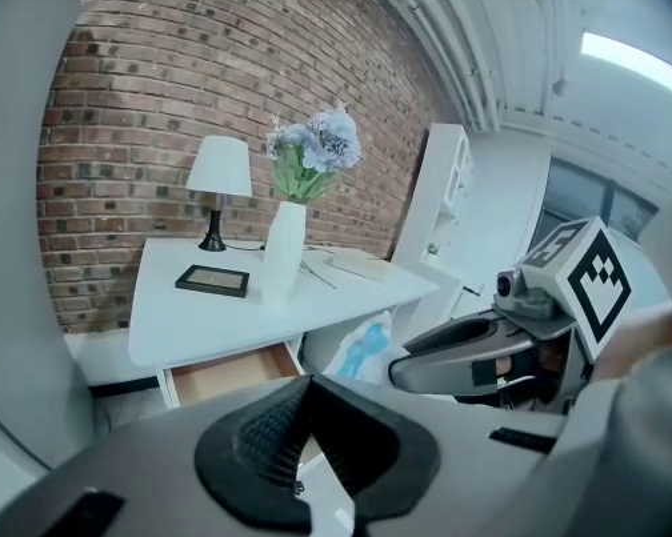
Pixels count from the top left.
Relative to the camera, the surface at x=330, y=133 sits at a depth of 0.9 feet.
Of the two, the drawer located at x=227, y=376 and the surface at x=408, y=277, the farther is the surface at x=408, y=277.
The photo places the surface at x=188, y=220 at a depth of 2.1 feet.
